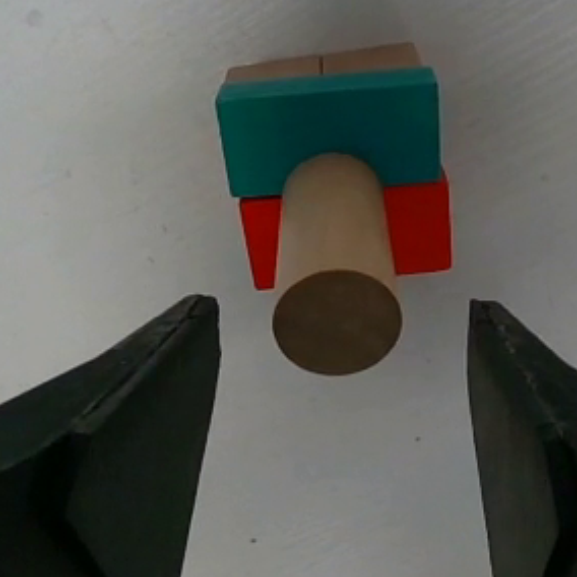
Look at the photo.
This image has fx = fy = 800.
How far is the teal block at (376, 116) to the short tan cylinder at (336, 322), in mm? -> 55 mm
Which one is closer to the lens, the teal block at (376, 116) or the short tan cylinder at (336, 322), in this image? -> the short tan cylinder
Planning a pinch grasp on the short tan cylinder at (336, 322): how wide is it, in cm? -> 2.2 cm
